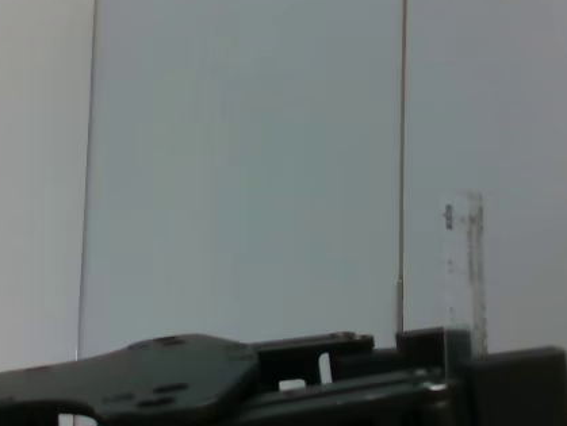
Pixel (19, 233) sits 74.7 centimetres from the camera.
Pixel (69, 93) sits 77.8 centimetres from the camera.
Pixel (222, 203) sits 65.9 centimetres from the camera.
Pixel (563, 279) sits 46.0 centimetres from the camera.
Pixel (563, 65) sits 46.7 centimetres from the camera.
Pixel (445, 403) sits 8.3 centimetres from the camera.
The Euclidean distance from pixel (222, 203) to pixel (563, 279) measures 28.7 centimetres.
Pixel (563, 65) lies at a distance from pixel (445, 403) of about 42.1 centimetres.
